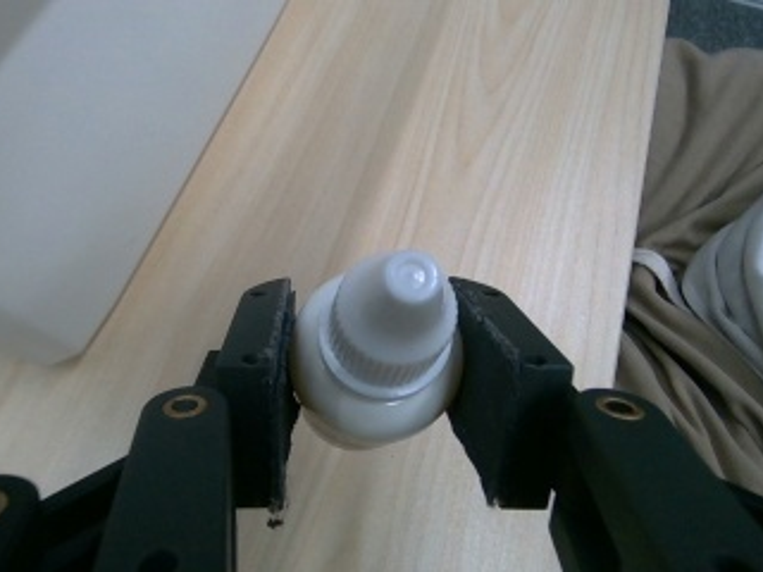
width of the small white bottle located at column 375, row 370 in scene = 2.9 cm
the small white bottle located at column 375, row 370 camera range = 8.1 cm
